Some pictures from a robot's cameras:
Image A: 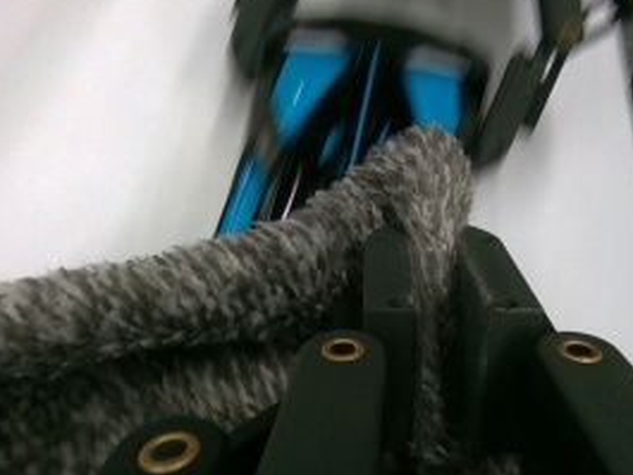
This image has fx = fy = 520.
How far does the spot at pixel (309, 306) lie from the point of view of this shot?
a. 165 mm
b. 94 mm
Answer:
b
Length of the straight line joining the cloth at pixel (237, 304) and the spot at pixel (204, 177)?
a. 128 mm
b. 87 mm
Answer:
b
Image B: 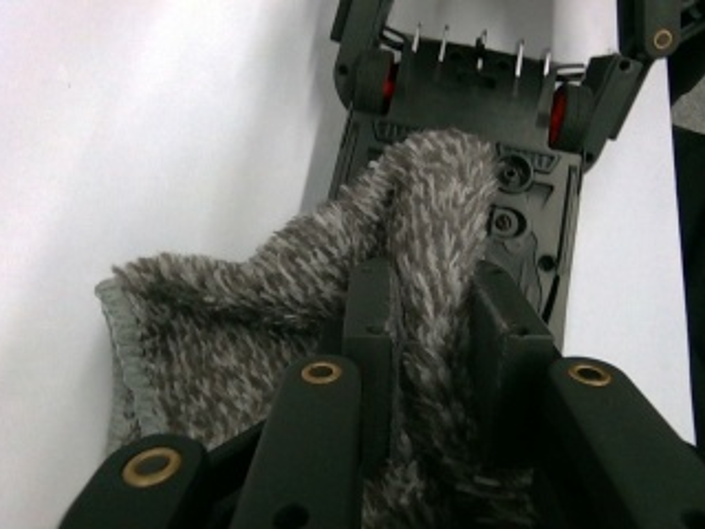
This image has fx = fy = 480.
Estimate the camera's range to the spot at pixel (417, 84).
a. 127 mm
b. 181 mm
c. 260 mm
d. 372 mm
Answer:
a
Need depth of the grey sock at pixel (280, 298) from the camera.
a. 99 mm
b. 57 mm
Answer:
a
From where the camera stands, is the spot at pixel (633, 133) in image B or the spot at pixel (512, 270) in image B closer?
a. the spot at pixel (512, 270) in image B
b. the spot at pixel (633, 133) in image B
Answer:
a
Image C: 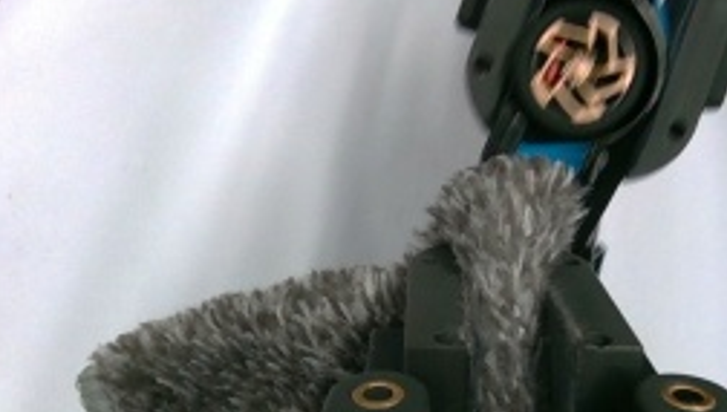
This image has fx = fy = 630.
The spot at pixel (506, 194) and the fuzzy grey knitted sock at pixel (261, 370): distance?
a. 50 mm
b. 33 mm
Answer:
a
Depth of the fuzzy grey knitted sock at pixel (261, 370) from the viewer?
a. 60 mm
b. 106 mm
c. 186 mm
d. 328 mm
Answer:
b
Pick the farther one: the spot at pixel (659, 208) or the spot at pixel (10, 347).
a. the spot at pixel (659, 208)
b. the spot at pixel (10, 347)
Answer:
a
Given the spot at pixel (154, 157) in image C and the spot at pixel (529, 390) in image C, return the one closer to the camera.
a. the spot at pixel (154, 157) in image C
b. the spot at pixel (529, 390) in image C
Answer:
b
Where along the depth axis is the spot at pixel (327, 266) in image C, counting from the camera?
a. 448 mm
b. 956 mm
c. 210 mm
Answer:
c
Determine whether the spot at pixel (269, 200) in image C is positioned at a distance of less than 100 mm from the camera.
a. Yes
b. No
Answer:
b
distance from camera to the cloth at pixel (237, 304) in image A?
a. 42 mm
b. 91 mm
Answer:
b
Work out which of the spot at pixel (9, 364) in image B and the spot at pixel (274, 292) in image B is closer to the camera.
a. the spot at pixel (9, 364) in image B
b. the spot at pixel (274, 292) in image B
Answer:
b
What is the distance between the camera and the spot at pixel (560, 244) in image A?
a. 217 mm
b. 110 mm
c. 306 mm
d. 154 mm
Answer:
d
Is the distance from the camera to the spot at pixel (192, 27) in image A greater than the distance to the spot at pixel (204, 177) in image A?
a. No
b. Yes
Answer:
b
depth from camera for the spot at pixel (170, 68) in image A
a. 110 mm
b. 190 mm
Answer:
b
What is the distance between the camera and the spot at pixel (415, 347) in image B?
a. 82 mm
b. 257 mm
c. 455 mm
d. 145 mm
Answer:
a
